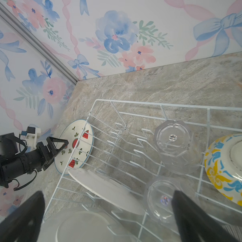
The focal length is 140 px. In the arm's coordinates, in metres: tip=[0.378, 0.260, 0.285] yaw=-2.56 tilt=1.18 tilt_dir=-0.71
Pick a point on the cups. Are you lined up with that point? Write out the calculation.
Cups: at (163, 200)
Where the gripper would land if lowered vertically: (164, 212)
Gap right in the picture ≈ 0.001 m
Gap up in the picture ≈ 0.014 m
Picture right, in the arm's axes = (cos(yaw), sin(yaw)) = (cos(-2.56), sin(-2.56)) = (-0.836, -0.549)
Picture up, in the arm's axes = (-sin(yaw), cos(yaw)) = (0.549, -0.836)
Move = gap right × picture right + gap up × picture up = 0.001 × (-0.836, -0.549) + 0.014 × (0.549, -0.836) = (0.007, -0.012) m
New position = tip + move = (0.378, 0.260) + (0.007, -0.012) = (0.385, 0.248) m
Length of the move = √(0.007² + (-0.012)²) = 0.014 m
Lined up (within 0.02 m)? 0.014 < 0.02, so yes
